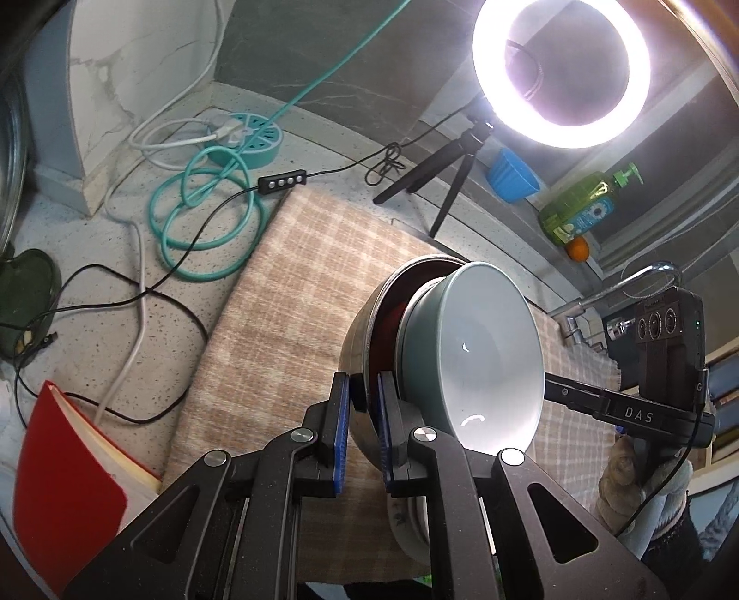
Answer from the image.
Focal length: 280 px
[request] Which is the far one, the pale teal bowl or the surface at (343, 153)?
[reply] the surface at (343, 153)
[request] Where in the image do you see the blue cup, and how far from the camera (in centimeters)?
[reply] (512, 176), 42.9 cm
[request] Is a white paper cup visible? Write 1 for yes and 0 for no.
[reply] 0
